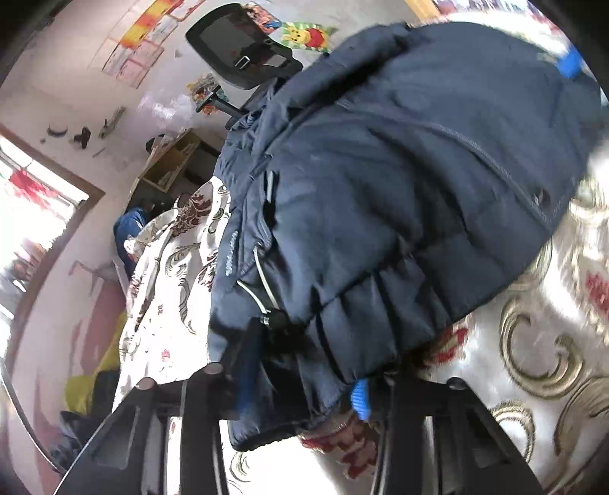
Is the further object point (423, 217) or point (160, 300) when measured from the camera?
point (160, 300)

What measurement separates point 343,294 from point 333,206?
5.0 centimetres

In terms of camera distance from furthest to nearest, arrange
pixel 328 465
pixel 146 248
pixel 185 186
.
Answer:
pixel 185 186, pixel 146 248, pixel 328 465

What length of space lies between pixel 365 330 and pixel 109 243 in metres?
1.235

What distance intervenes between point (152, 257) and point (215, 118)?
162.4 cm

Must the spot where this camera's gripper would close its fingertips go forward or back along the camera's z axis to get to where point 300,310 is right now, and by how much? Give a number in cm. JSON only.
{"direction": "back", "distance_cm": 2.5}

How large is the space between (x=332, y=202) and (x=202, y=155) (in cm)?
204.7

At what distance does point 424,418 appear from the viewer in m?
0.052

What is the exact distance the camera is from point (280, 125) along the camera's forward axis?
0.255 m

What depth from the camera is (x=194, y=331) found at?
0.312 m

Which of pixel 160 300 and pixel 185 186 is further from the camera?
pixel 185 186

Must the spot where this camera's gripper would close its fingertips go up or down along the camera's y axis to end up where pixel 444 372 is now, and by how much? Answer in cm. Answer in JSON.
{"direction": "down", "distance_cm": 2.4}

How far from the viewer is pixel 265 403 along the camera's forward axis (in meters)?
0.084

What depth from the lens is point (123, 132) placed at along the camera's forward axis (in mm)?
1319

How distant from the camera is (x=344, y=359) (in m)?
0.088

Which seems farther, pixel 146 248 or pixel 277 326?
pixel 146 248

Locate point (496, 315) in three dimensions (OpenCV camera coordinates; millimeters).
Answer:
(109, 28, 95)

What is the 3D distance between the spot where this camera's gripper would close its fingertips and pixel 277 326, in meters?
0.029

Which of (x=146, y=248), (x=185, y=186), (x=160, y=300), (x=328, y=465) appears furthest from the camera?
(x=185, y=186)

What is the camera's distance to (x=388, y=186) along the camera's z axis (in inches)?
4.63

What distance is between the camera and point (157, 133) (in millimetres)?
1459

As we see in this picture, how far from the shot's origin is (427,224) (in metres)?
0.106

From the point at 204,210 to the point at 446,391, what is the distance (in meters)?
0.605

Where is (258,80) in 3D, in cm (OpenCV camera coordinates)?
(-19.1, -82.7, 79.2)

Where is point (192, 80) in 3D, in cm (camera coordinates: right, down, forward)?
(-85.2, -145.3, 125.6)

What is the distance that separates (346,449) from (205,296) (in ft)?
0.894

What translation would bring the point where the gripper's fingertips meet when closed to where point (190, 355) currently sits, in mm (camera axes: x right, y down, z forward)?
(-161, 96, 166)
